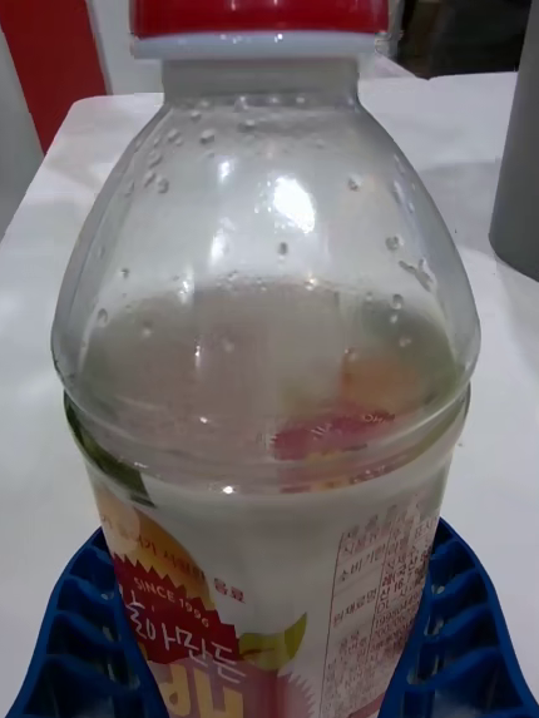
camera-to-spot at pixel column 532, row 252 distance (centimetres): 37.2
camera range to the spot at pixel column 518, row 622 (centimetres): 19.9
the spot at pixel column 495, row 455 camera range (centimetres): 26.0
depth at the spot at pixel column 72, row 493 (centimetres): 24.6
